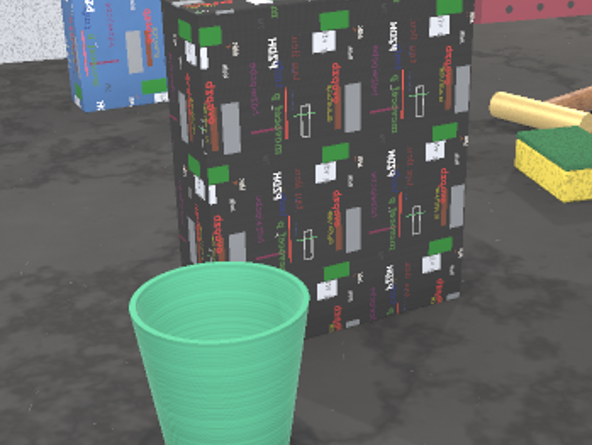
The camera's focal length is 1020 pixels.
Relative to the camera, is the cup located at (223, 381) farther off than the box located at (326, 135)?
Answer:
No.
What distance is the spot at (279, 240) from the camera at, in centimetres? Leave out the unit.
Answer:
61.1
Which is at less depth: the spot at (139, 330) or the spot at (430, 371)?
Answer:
spot at (139, 330)
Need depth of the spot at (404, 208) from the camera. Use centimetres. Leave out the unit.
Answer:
64.6
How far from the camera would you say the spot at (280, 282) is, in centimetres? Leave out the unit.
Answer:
52.4
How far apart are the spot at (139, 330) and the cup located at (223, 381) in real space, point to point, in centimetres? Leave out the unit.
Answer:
4.6
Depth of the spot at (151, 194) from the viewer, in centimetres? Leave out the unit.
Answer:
88.9
